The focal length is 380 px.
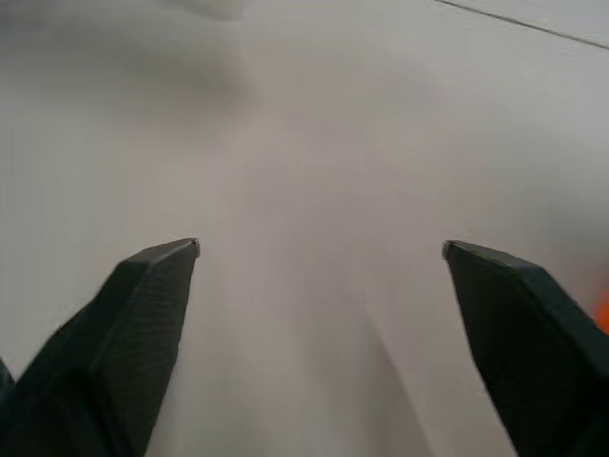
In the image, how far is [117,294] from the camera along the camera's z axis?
64 millimetres

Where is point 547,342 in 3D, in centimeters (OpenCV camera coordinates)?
(4.1, 1.9, 6.1)

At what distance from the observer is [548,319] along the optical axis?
0.199ft

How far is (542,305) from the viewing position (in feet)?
0.20

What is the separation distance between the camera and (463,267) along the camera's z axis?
9.0 centimetres

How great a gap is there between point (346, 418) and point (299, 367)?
0.02 metres

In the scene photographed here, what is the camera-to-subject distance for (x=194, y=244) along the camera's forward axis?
0.327 feet

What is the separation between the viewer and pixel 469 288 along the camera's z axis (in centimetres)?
8.7

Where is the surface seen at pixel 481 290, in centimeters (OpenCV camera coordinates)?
(4.0, 1.4, 8.1)

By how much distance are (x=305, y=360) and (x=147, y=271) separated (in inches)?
3.06

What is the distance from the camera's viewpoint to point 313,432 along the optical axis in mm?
116

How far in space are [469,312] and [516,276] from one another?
2.2 centimetres

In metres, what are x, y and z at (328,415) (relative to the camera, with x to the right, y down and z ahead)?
(0.009, 0.060, 0.119)

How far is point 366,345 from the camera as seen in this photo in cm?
13.0

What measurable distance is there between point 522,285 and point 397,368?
68mm

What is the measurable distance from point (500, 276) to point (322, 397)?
7.5 cm

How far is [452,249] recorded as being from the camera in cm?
9.7
